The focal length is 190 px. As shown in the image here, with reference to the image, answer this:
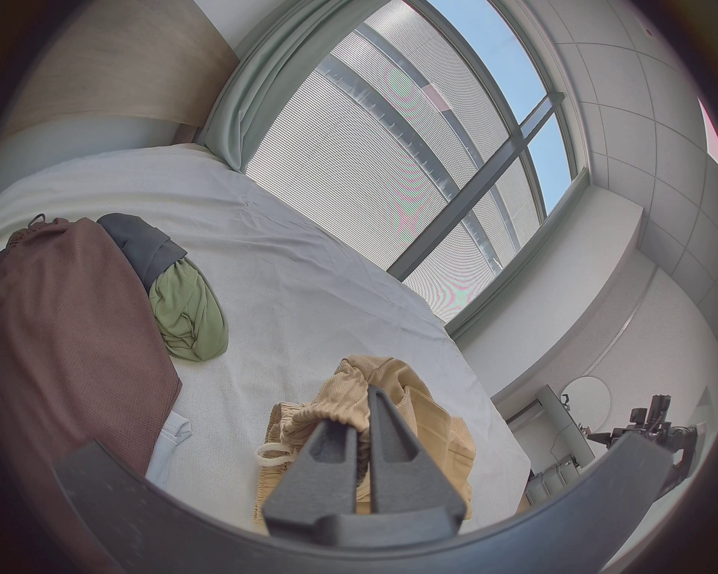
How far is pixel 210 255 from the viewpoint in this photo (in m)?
0.313

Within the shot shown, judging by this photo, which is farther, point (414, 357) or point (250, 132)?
point (250, 132)

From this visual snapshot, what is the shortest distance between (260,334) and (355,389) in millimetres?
267

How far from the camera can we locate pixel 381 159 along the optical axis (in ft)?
3.481

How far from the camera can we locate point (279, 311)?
35.6 cm

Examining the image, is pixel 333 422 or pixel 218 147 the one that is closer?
pixel 333 422

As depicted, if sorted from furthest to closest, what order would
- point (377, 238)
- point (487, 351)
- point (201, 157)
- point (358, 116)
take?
point (487, 351) > point (377, 238) > point (358, 116) > point (201, 157)

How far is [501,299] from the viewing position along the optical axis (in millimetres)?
1743

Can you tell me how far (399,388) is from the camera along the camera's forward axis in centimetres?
9.8

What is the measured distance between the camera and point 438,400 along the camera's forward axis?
0.507 meters

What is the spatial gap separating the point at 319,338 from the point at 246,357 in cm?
16.1

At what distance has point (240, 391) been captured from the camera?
20.1 cm

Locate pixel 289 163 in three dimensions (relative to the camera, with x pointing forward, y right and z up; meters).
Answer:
(0.931, -0.384, 0.696)

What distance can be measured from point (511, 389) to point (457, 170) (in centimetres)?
218.3

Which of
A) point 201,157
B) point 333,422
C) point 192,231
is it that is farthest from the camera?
point 201,157

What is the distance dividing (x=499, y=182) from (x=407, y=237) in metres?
0.924

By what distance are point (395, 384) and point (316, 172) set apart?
119.1 cm

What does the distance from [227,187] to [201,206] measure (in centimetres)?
26.3

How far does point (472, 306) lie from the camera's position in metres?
1.804

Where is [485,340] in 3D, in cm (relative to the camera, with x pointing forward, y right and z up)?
(173.0, 130.0, -54.0)

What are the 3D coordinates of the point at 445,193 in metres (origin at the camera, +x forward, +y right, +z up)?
(1.319, 0.665, 0.727)

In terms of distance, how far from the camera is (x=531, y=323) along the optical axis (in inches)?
57.07
